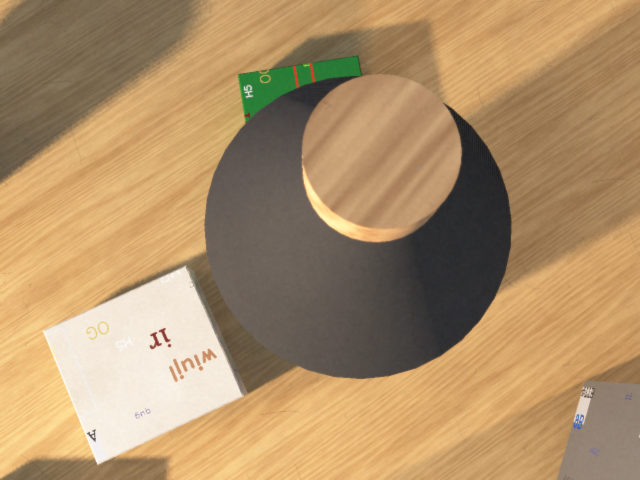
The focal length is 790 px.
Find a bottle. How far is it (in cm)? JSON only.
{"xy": [357, 226], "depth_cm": 14.7}
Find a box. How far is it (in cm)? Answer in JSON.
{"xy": [144, 363], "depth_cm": 42.1}
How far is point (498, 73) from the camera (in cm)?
47.6
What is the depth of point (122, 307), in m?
0.426
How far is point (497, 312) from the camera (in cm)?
45.5
